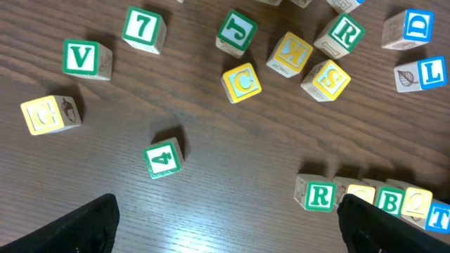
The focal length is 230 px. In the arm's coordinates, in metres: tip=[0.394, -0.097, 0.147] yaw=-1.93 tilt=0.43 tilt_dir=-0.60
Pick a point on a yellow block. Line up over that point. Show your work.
Yellow block: at (240, 78)
Spot straight below the gripper: (209, 152)
Offset right in the picture ≈ 0.026 m
Offset up in the picture ≈ 0.075 m
Picture right, in the arm's axes = (cos(yaw), sin(yaw)) = (cos(-1.93), sin(-1.93)) = (-0.352, -0.936)
Picture up, in the arm's axes = (-sin(yaw), cos(yaw)) = (0.936, -0.352)
Move = offset right × picture right + offset up × picture up = 0.026 × (-0.352, -0.936) + 0.075 × (0.936, -0.352) = (0.061, -0.051) m
New position = tip + move = (0.394, -0.097) + (0.061, -0.051) = (0.455, -0.148) m
Length of the move = √(0.061² + (-0.051)²) = 0.080 m
Already lined up (within 0.02 m)? 0.080 ≥ 0.02, so no
